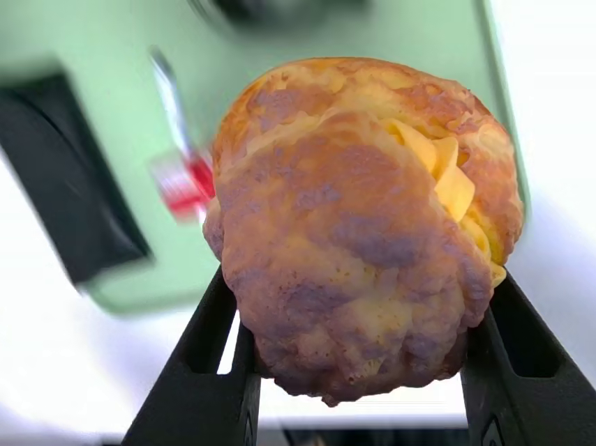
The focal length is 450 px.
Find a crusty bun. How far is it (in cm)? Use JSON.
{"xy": [361, 277], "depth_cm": 8.3}
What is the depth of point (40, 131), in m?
0.326
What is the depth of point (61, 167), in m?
0.335
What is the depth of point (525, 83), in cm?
24.1
